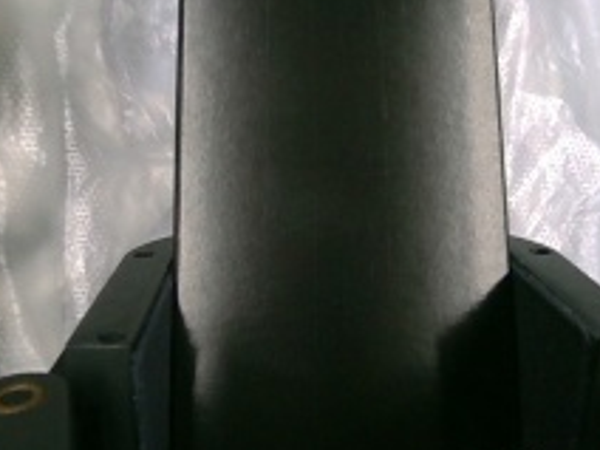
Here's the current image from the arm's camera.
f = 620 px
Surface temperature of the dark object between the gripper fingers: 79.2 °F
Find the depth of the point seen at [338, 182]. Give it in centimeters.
Roughly 8.6 cm.

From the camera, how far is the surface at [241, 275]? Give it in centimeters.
Roughly 8.3 cm.

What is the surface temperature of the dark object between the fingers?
79.2 °F

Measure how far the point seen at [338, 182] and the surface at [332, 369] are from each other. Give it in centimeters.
Roughly 2.5 cm.

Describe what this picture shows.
A close-up of a dark, smooth object with a soft sheen held between two black gripper fingers, with shiny, wrinkled, translucent plastic-like material behind it.

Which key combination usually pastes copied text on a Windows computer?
Ctrl+V

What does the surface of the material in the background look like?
It looks shiny, crinkled and translucent, like plastic sheeting.

